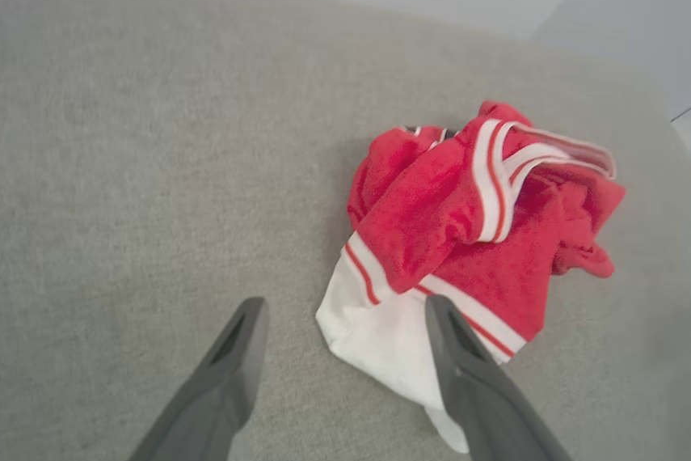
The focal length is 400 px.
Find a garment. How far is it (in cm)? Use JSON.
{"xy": [480, 207], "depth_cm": 20.3}
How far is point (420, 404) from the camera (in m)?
0.236
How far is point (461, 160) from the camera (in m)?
0.222
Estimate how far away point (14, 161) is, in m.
0.196
